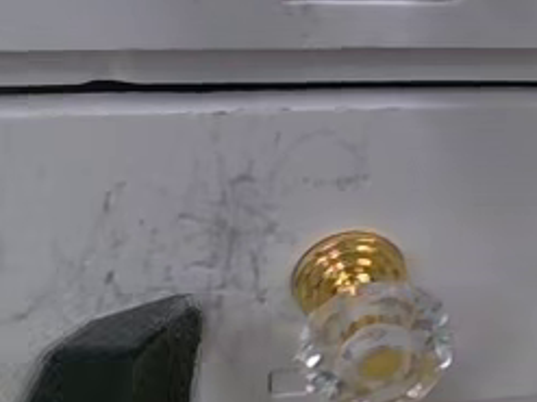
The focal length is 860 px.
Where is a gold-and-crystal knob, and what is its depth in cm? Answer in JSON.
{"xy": [377, 340], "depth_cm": 9.5}
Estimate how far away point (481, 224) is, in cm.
10.7
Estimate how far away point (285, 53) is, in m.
0.09
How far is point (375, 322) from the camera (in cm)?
9.5
